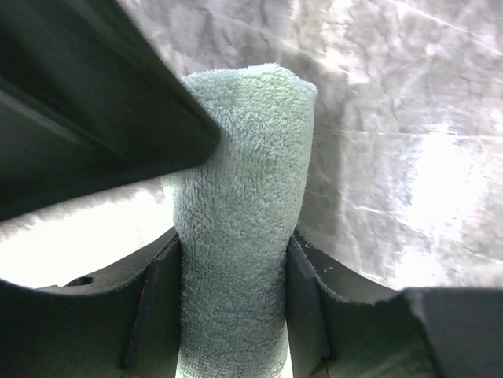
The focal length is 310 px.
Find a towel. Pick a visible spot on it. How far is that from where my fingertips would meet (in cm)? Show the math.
Where the fingertips would meet: at (238, 227), depth ~ 14.9 cm
Towel: at (238, 202), depth ~ 10.6 cm
Forward = object depth - fingertip depth = 10.6 - 14.9 = -4.3 cm
Right of the fingertips ~ 0.2 cm
Down from the fingertips ~ -1.4 cm
Straight-line distance = sqrt(forward**2 + right**2 + down**2) = sqrt((-4.3)**2 + 0.2**2 + (-1.4)**2) = 4.5 cm
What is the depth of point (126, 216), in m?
0.180
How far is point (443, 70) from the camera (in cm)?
11.6
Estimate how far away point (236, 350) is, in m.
0.117
